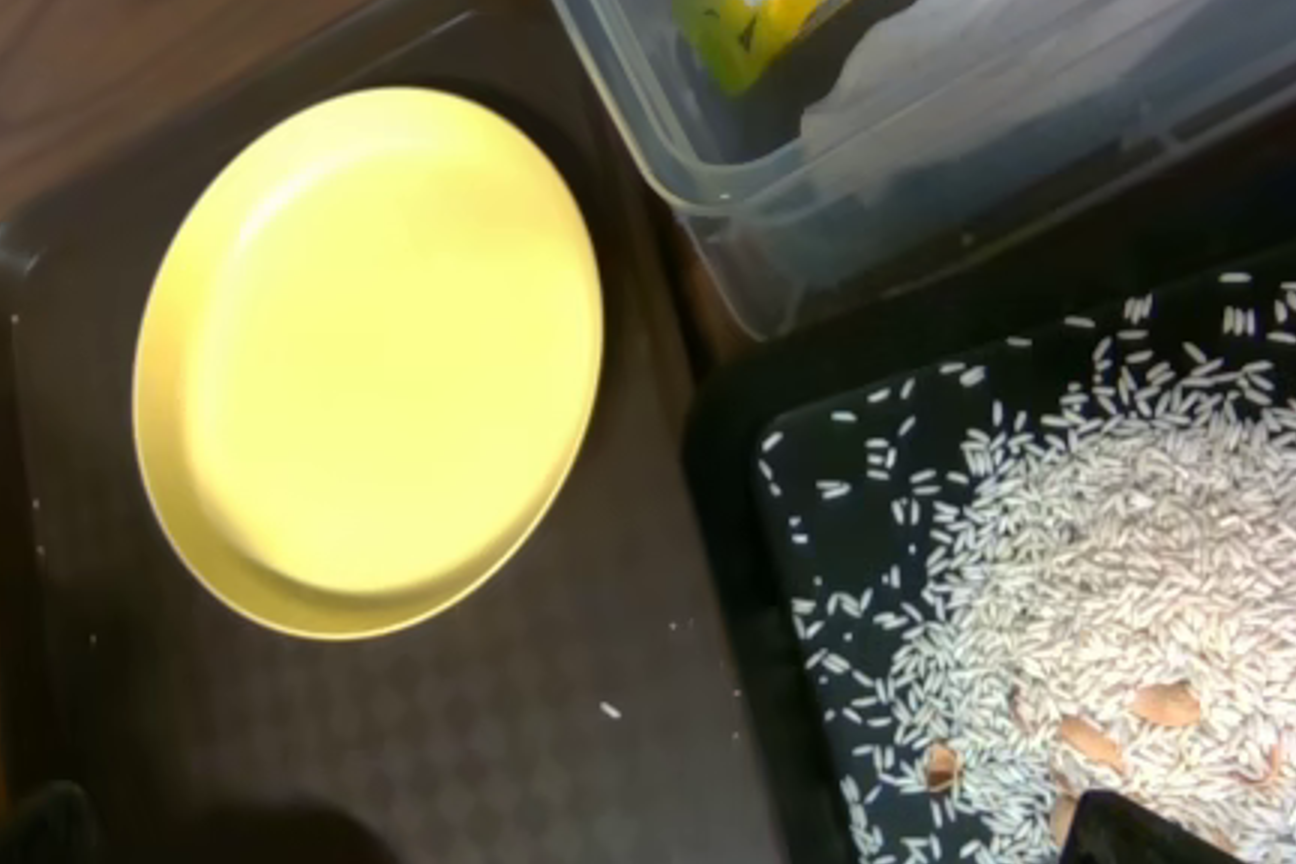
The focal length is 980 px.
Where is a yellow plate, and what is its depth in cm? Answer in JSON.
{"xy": [373, 340], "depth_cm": 33.6}
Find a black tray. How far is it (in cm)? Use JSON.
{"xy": [820, 370], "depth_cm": 27.5}
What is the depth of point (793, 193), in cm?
21.2
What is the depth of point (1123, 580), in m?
0.243
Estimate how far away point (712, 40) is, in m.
0.269
